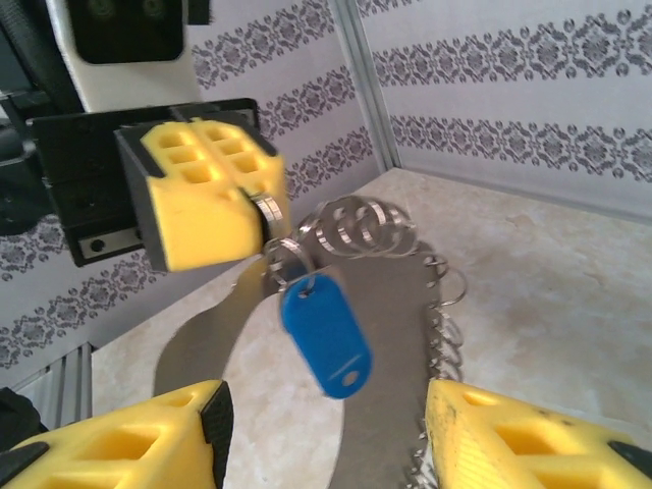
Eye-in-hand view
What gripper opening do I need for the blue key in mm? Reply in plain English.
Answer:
22 mm, roughly.
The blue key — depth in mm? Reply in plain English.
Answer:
It's 133 mm away.
